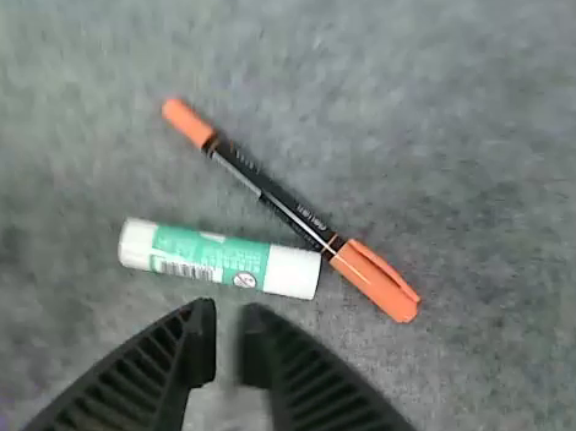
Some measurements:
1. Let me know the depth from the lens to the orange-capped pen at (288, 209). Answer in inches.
The camera is 9.8 in from the orange-capped pen at (288, 209).
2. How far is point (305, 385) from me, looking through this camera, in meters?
The depth is 0.103 m.
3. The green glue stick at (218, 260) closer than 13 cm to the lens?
Nope.
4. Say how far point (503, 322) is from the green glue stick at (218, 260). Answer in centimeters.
About 12.5 cm, straight-line.
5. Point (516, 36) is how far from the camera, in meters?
Roughly 0.281 m.
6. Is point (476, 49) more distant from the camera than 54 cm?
Nope.
